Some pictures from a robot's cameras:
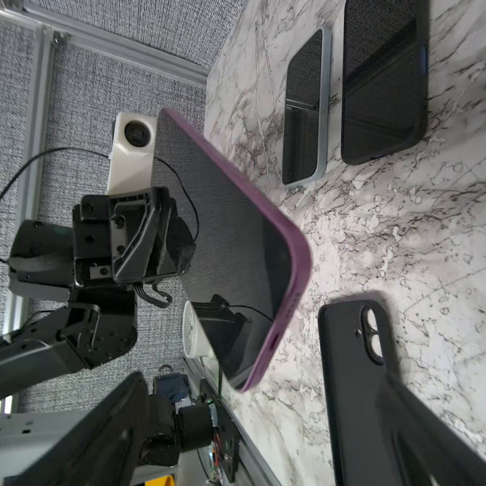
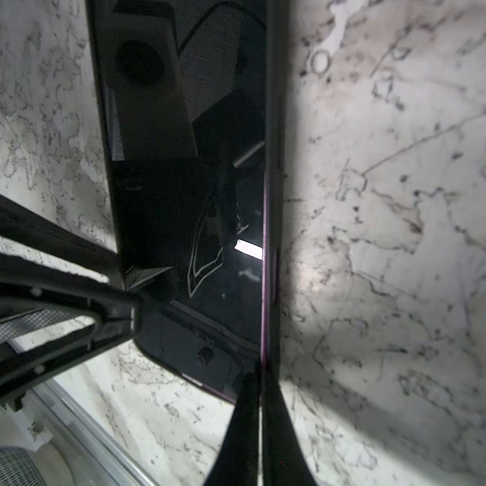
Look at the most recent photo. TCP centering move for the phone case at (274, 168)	5mm right; 67mm up
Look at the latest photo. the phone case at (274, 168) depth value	83mm
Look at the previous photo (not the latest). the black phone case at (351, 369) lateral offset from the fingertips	76mm right
